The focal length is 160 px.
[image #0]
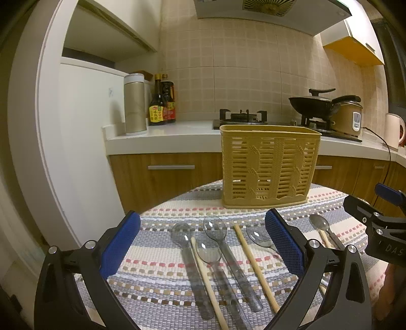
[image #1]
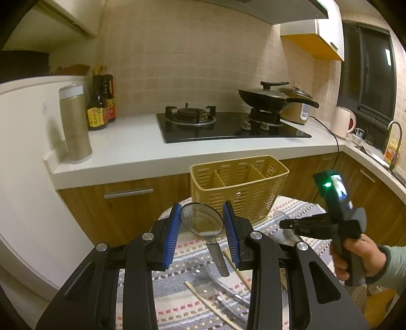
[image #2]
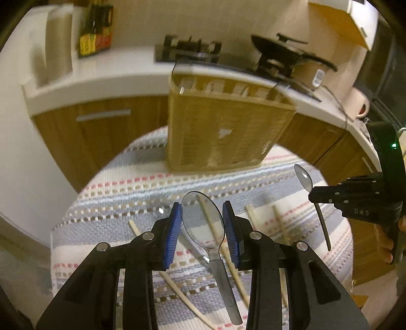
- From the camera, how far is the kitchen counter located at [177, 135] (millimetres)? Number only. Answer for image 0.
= 402
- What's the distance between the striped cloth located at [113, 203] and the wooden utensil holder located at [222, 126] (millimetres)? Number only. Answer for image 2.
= 185
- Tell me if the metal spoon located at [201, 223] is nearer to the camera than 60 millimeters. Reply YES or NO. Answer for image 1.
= NO
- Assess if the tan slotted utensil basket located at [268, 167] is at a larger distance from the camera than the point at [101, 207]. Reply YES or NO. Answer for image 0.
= NO
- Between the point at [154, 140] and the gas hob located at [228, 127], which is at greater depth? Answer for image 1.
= gas hob located at [228, 127]
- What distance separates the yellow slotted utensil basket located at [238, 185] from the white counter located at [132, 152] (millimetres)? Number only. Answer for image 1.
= 282
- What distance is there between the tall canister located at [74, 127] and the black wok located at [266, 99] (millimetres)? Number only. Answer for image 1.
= 733
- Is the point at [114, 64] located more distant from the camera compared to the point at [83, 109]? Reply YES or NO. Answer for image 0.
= YES
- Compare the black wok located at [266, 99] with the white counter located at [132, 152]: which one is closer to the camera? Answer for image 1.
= white counter
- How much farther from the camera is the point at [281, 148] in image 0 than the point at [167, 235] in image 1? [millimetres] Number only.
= 144
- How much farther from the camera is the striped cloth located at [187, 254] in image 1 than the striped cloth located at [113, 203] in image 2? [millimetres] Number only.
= 72
